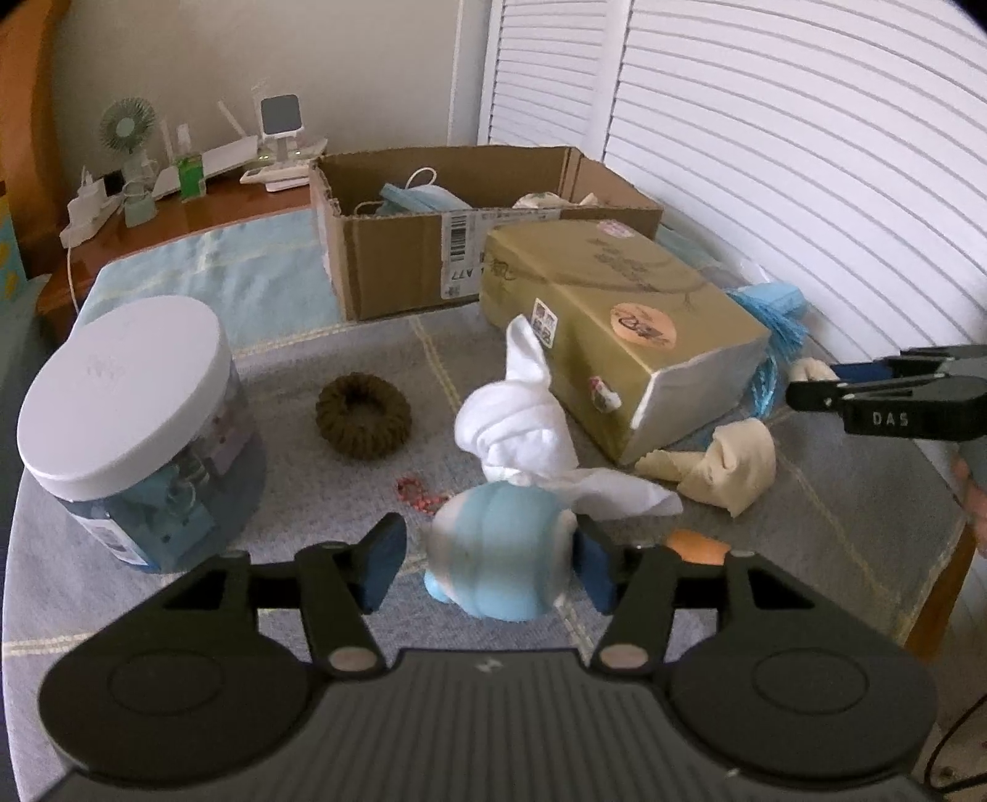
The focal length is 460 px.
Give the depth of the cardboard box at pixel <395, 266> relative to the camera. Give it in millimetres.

Depth: 244 millimetres.

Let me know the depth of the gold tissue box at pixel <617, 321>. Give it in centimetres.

Roughly 18.1 centimetres from the viewpoint.

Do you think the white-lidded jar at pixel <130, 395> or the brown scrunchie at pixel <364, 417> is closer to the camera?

Pretty sure it's the white-lidded jar.

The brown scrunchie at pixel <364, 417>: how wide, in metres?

Roughly 0.042 metres.

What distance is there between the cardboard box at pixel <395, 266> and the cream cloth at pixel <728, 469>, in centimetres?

19.9 centimetres

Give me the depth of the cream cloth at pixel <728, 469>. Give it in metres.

Roughly 0.176 metres.

